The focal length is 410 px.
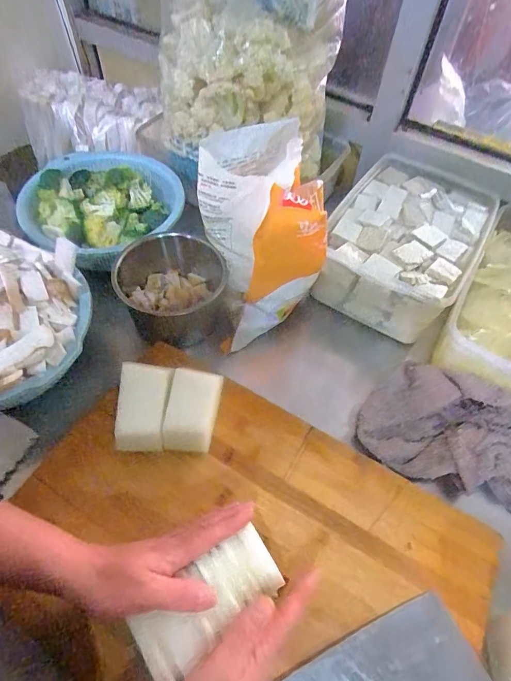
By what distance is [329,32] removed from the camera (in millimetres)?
521

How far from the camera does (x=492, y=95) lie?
32.73 inches

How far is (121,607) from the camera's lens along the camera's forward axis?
0.29 m

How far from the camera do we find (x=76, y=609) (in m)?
0.33

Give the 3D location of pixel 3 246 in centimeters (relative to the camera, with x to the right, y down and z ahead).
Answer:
(-29.5, -11.0, 47.9)

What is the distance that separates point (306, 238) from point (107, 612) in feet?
1.30

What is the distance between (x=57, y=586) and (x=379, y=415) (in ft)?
1.18

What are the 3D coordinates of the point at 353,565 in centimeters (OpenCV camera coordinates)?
(9.4, 21.5, 39.0)

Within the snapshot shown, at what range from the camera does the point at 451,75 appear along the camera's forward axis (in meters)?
0.72

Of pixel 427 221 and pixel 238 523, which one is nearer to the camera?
pixel 238 523

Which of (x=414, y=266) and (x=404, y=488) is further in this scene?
(x=414, y=266)

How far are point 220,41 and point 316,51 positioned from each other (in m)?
0.13

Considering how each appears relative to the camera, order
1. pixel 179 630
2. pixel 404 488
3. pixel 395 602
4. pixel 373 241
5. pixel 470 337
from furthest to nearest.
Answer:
1. pixel 373 241
2. pixel 470 337
3. pixel 404 488
4. pixel 395 602
5. pixel 179 630

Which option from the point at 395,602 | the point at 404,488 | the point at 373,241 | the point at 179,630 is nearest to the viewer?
the point at 179,630

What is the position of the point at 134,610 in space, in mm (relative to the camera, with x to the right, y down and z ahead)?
(-88, 196, 297)

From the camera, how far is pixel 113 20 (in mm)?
770

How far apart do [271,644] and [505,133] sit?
969mm

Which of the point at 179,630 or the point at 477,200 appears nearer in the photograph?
the point at 179,630

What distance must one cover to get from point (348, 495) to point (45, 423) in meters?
0.34

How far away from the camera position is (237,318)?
0.53 metres

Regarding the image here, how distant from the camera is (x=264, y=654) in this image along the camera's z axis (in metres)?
0.28

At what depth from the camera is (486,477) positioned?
1.457ft

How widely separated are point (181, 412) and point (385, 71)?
0.57 metres
